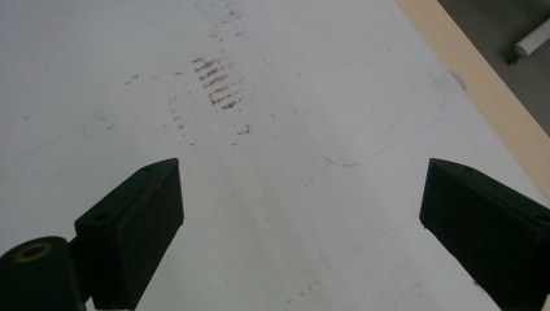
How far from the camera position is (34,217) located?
24.8 cm

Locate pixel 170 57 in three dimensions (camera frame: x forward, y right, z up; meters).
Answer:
(0.312, -0.116, 0.108)

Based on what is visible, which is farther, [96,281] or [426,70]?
[426,70]

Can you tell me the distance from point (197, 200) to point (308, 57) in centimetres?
20.5

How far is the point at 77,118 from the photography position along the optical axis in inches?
11.00

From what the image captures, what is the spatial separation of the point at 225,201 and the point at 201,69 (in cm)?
15.0

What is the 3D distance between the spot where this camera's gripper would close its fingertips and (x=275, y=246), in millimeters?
170

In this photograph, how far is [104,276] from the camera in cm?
6.3

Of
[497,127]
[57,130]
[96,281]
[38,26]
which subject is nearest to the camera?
[96,281]

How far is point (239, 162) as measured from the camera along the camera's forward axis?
0.931 ft

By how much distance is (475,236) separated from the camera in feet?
0.251

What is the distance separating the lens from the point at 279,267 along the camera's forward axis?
0.257m

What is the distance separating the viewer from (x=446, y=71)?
0.351 m

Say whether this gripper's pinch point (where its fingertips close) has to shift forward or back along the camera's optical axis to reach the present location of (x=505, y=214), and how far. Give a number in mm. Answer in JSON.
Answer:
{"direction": "back", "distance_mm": 46}

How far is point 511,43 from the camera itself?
1264 mm

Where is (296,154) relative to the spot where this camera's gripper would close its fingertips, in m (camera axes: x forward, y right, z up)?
(0.181, 0.014, 0.007)

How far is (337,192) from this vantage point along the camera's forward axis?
0.938ft

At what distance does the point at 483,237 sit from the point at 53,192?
315 millimetres

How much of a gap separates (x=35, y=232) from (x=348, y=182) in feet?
0.954

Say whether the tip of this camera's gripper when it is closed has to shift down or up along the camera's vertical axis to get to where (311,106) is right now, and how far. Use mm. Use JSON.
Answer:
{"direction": "up", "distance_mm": 60}

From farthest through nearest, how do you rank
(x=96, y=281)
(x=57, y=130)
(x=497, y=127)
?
1. (x=497, y=127)
2. (x=57, y=130)
3. (x=96, y=281)

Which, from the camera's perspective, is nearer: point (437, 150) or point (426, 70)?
point (437, 150)

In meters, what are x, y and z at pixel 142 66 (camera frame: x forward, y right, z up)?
(0.305, -0.144, 0.096)

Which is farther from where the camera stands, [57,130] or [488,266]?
[57,130]

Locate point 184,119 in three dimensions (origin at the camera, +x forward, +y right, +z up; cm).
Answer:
(29.1, -9.3, 3.6)

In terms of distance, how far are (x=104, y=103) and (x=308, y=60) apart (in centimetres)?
22.6

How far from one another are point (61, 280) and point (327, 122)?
282 mm
